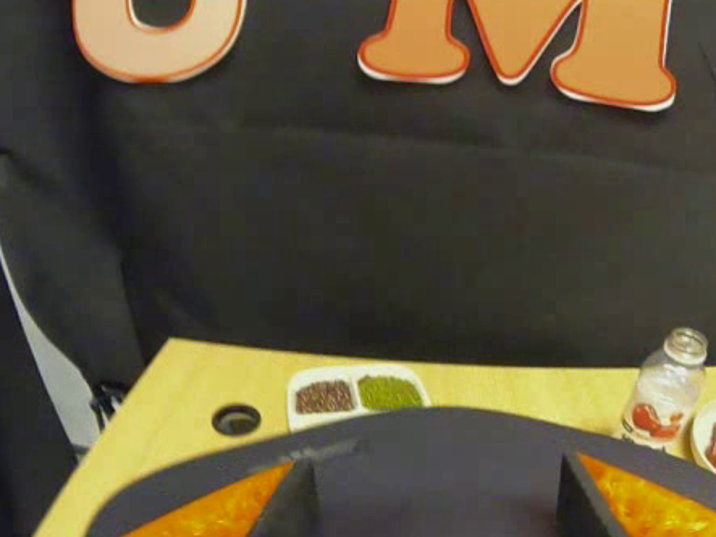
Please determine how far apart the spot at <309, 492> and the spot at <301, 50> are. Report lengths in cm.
Approximately 48.4 centimetres

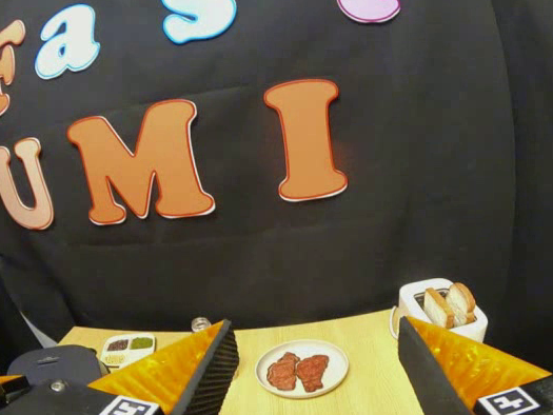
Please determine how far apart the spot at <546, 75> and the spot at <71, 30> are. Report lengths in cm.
Approximately 120.2 centimetres

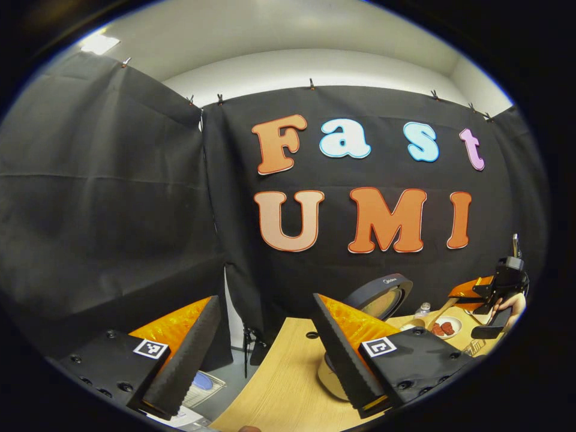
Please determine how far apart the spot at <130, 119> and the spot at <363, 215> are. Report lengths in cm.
Approximately 97.9 centimetres

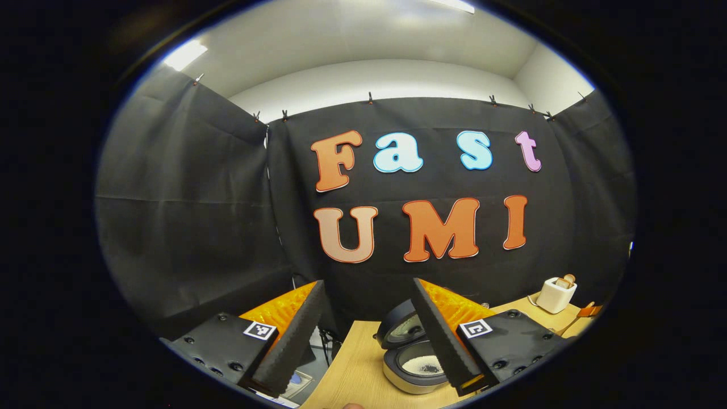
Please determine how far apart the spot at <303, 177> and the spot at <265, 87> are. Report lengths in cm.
Approximately 113.7 centimetres

